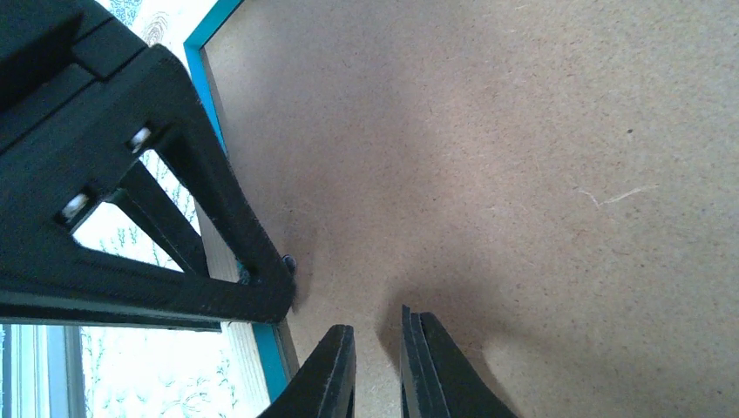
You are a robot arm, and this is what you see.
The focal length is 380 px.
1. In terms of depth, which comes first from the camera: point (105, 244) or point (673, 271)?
point (673, 271)
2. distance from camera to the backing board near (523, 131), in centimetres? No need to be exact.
about 10 cm
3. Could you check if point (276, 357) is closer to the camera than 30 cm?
yes
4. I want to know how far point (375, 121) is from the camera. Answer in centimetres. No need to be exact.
about 12 cm
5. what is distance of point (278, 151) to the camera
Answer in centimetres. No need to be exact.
about 15 cm
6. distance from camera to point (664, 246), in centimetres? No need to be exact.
about 8 cm
